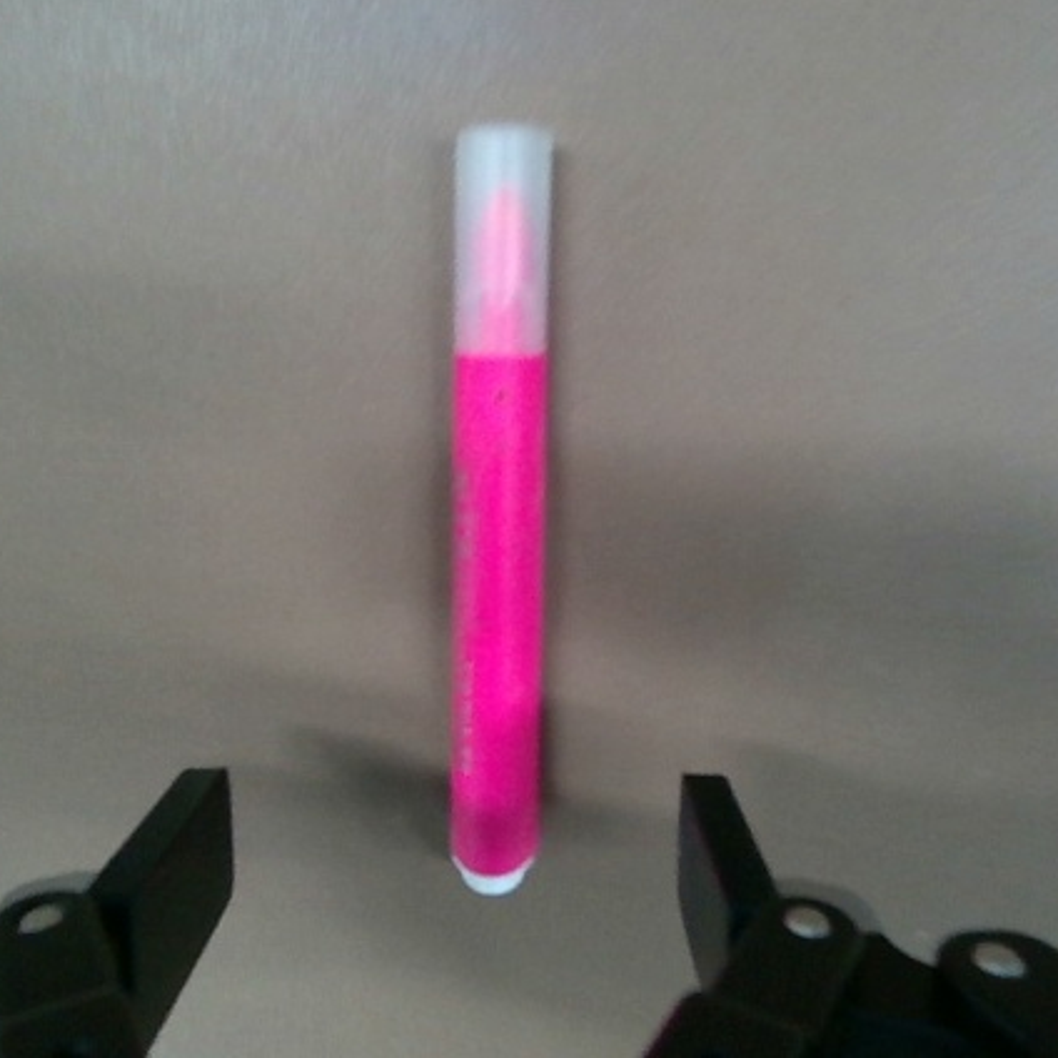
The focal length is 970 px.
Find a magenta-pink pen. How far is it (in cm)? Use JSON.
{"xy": [502, 160], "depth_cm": 14.8}
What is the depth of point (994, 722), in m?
0.17
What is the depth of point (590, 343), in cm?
16.3
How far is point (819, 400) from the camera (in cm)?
16.3
